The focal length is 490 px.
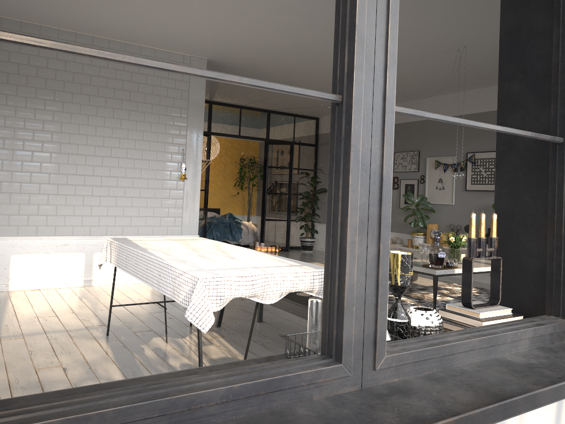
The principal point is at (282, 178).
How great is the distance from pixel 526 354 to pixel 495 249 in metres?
0.34

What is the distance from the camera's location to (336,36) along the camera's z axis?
1.06 meters

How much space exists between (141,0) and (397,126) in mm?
5684

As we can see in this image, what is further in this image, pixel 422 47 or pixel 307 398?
pixel 422 47

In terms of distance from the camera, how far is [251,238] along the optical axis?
34.8 feet

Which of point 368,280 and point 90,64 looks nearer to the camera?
point 368,280

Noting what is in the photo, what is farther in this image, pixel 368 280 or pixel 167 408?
pixel 368 280

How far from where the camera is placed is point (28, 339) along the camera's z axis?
3.72m

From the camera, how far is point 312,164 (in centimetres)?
1109

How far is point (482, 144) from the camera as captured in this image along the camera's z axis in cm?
758

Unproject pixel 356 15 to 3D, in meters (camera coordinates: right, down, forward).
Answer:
(0.15, -0.33, 1.00)

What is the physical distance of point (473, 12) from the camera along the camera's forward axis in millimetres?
4624

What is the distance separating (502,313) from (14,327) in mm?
3918

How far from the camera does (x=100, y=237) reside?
5.89m

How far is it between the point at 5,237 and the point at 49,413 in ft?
17.6

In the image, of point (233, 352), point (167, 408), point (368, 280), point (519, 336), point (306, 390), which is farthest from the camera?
point (233, 352)

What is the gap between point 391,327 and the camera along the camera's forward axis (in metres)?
1.27

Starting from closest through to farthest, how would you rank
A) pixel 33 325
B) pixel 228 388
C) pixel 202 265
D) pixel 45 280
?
1. pixel 228 388
2. pixel 202 265
3. pixel 33 325
4. pixel 45 280

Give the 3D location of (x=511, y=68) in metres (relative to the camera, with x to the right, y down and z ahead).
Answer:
(0.81, -0.39, 1.72)

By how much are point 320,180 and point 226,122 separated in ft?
8.43

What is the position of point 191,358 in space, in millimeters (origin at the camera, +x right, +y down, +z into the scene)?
(-651, 1277, 3478)

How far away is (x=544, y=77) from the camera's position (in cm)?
162

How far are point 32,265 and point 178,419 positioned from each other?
544 centimetres
